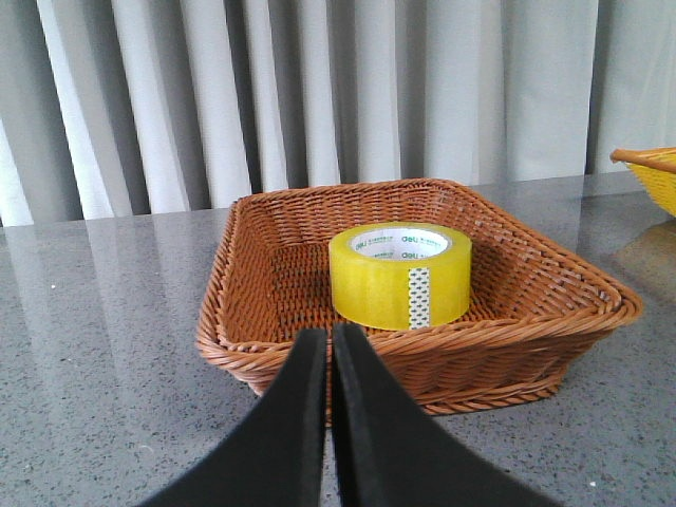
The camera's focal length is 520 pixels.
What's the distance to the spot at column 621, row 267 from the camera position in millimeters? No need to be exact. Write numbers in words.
Four hundred seventy-three millimetres.
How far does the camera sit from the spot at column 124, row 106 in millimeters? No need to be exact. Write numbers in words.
Seven hundred twenty-nine millimetres.
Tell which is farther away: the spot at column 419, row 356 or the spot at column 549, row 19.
The spot at column 549, row 19.
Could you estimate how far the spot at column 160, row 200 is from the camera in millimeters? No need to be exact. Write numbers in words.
Seven hundred thirty-nine millimetres.
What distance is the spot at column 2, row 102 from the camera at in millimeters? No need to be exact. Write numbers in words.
Six hundred eighty-two millimetres.
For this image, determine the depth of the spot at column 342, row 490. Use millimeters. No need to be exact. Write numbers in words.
Eighty-seven millimetres.
